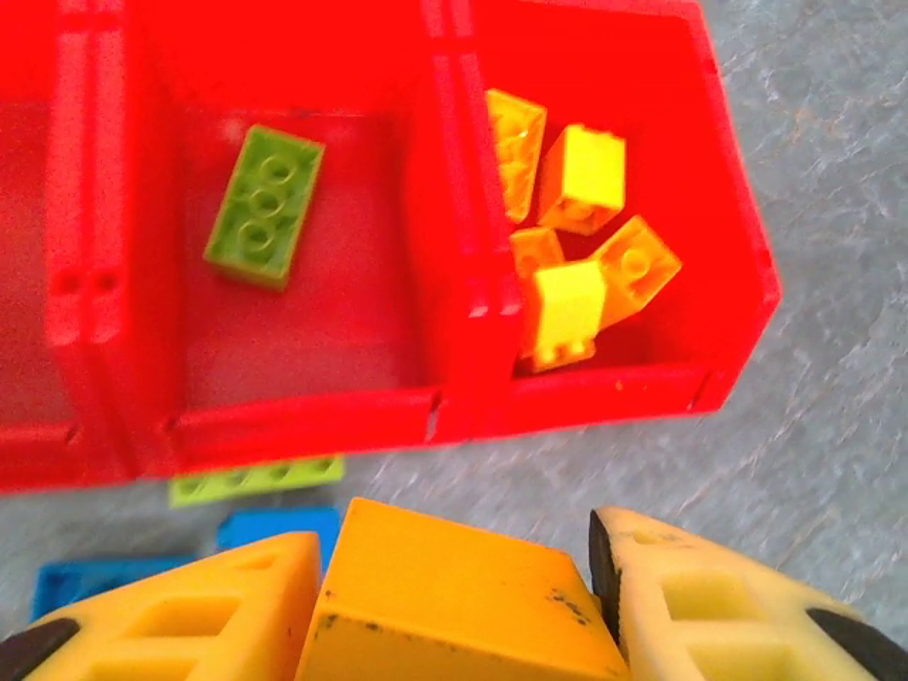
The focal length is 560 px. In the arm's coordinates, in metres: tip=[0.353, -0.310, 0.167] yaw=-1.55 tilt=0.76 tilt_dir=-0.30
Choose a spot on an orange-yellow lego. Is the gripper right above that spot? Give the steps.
Orange-yellow lego: at (454, 589)
Spot straight below the gripper: (454, 548)
Error right in the picture ≈ -0.007 m
Error up in the picture ≈ -0.003 m
Picture right, in the arm's axes = (cos(yaw), sin(yaw)) = (cos(-1.55), sin(-1.55)) = (0.021, -1.000)
Picture up, in the arm's axes = (-sin(yaw), cos(yaw)) = (1.000, 0.021)
Move = error right · picture right + error up · picture up = -0.007 · (0.021, -1.000) + (-0.003) · (1.000, 0.021) = (-0.003, 0.007) m
Goal = tip + move = (0.353, -0.310) + (-0.003, 0.007) = (0.350, -0.303) m
Distance to move = √((-0.003)² + 0.007²) = 0.008 m
Lined up (within 0.02 m)? 0.008 < 0.02, so yes
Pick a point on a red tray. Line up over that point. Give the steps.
Red tray: at (568, 405)
Spot straight below the gripper: (454, 548)
Error right in the picture ≈ 0.079 m
Error up in the picture ≈ 0.042 m
Picture right, in the arm's axes = (cos(yaw), sin(yaw)) = (cos(-1.55), sin(-1.55)) = (0.021, -1.000)
Picture up, in the arm's axes = (-sin(yaw), cos(yaw)) = (1.000, 0.021)
Move = error right · picture right + error up · picture up = 0.079 · (0.021, -1.000) + 0.042 · (1.000, 0.021) = (0.044, -0.078) m
Goal = tip + move = (0.353, -0.310) + (0.044, -0.078) = (0.397, -0.388) m
Distance to move = √(0.044² + (-0.078)²) = 0.090 m
Lined up before the move (within 0.02 m)? 0.090 ≥ 0.02, so no
